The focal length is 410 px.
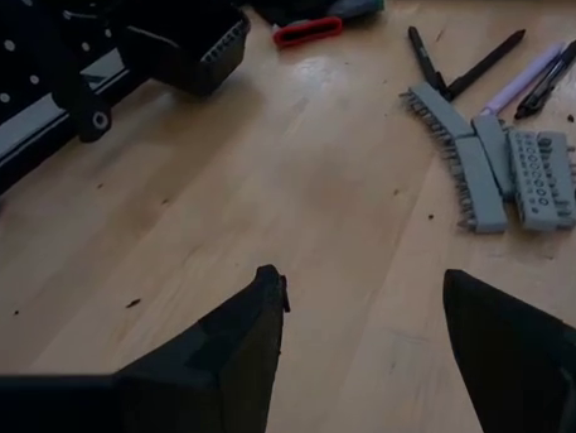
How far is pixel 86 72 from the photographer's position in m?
0.437

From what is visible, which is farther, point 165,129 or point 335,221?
point 165,129

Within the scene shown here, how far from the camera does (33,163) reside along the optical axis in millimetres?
393

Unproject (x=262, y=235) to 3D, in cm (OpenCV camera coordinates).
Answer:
(-1.6, 1.3, 27.7)

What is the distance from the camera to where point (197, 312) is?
0.806ft

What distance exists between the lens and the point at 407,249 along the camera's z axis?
24.3cm

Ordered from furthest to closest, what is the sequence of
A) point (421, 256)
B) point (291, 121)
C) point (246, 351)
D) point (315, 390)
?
point (291, 121) > point (421, 256) > point (315, 390) > point (246, 351)

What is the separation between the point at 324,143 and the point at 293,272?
0.127 metres

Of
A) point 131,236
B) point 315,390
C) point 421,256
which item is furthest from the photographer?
point 131,236

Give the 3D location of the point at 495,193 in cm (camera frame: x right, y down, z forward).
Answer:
(13.2, -1.4, 24.7)

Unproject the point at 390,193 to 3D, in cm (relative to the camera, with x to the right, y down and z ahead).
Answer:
(7.1, -1.6, 27.8)

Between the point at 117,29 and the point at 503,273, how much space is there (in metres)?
0.379

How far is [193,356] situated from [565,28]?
0.474m

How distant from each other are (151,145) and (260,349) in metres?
0.335

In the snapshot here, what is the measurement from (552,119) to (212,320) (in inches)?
12.66

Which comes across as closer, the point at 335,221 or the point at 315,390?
the point at 315,390

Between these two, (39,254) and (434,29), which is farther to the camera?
(434,29)

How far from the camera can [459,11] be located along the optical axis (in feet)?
1.457

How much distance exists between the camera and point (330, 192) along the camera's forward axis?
0.291 m

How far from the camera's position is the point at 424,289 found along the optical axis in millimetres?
222

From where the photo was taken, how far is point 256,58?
1.522ft

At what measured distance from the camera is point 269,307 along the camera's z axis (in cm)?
8.5
